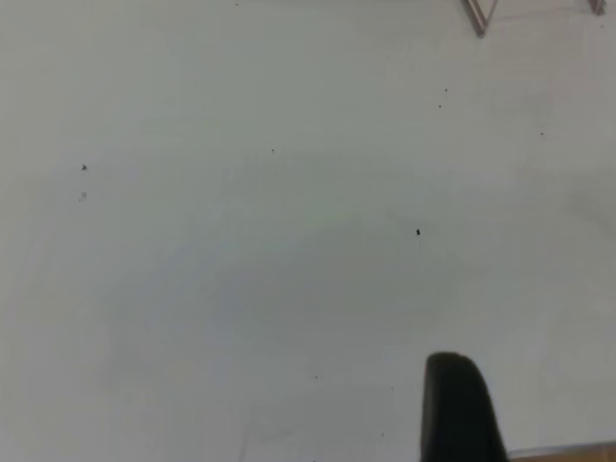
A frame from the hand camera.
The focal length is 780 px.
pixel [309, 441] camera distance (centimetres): 42
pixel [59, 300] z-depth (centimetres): 46
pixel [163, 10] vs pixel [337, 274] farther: pixel [163, 10]
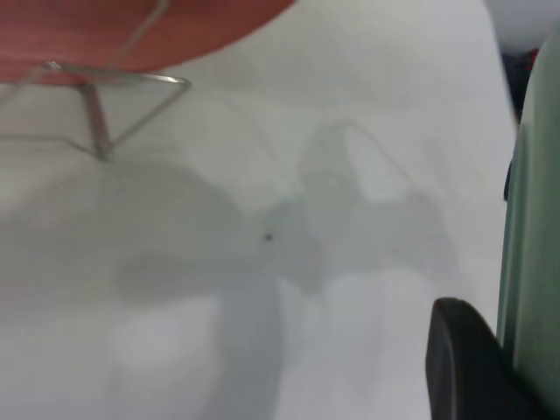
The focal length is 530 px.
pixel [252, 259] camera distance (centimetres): 35
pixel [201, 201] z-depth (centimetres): 33
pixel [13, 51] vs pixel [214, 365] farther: pixel [214, 365]
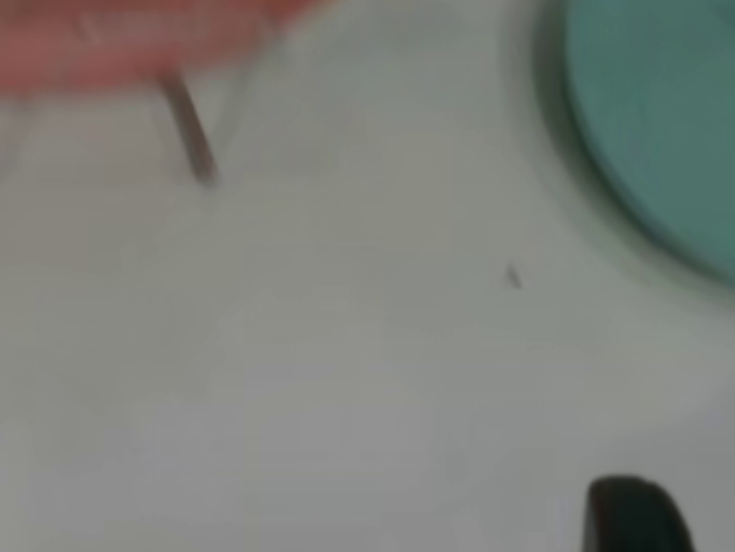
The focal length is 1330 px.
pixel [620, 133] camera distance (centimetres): 55
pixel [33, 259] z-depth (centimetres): 43
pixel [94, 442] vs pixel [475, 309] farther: pixel [475, 309]
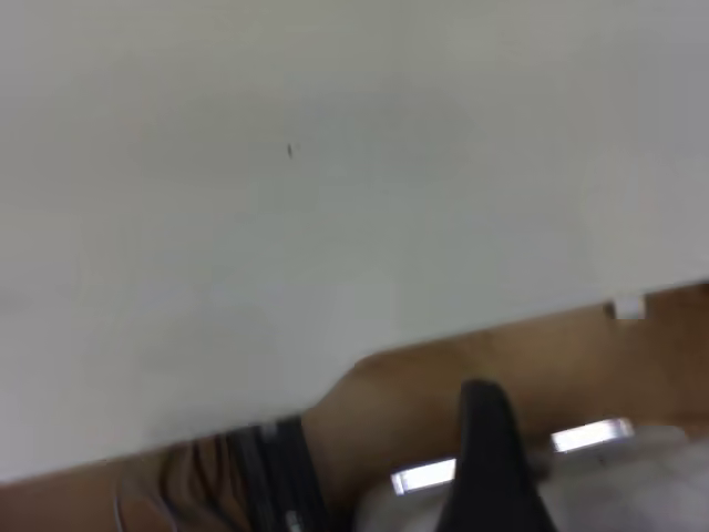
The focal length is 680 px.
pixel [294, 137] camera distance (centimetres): 43
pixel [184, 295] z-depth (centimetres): 41
